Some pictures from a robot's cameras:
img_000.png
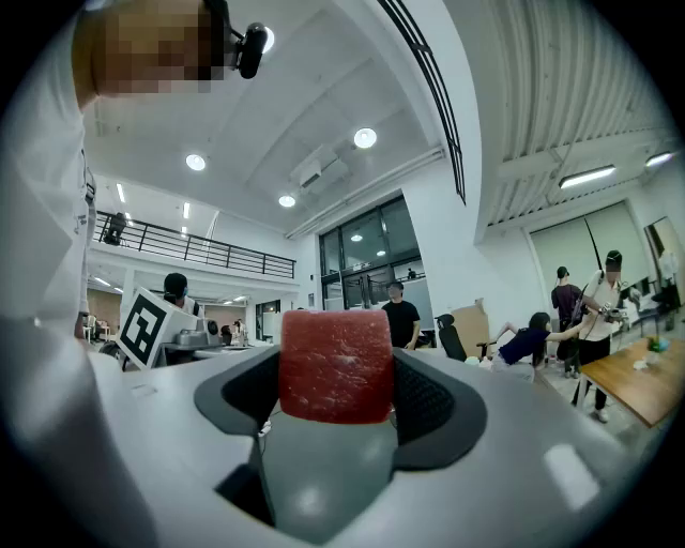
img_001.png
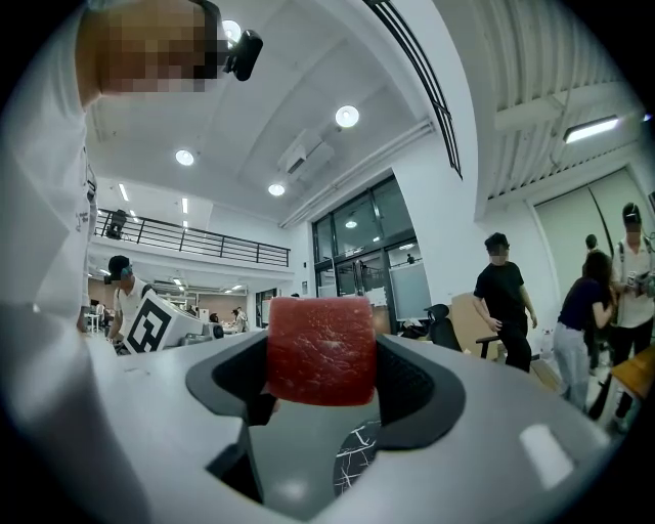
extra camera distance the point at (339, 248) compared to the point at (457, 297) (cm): 294
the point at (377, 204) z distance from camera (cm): 437
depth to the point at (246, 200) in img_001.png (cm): 539
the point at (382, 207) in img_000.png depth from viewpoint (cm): 503
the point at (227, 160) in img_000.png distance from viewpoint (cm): 391
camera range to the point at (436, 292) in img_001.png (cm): 261
